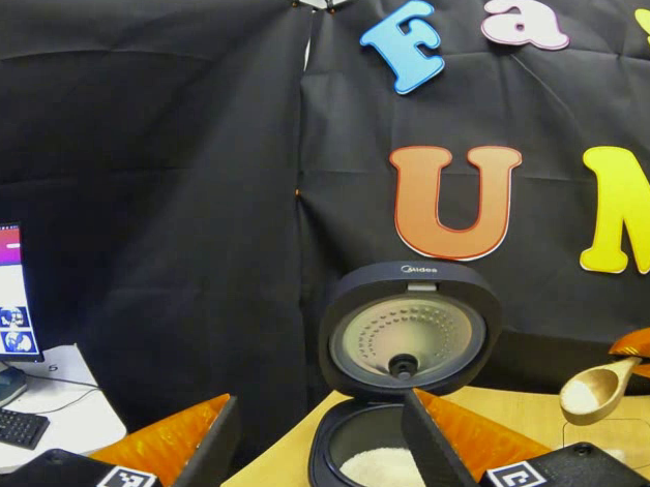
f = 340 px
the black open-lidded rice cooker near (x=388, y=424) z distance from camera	38.5 cm
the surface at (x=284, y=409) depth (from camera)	93.4 cm
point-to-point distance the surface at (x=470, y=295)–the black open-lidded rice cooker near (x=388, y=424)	24.2 cm
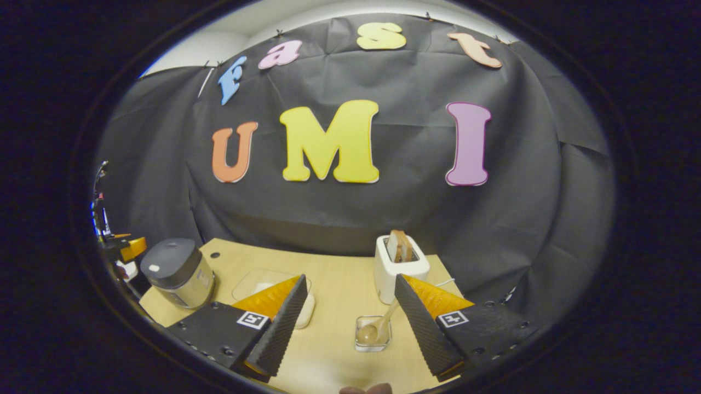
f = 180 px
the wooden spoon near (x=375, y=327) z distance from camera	27.3 cm
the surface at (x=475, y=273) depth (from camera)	54.4 cm
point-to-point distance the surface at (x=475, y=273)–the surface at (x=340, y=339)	57.3 cm
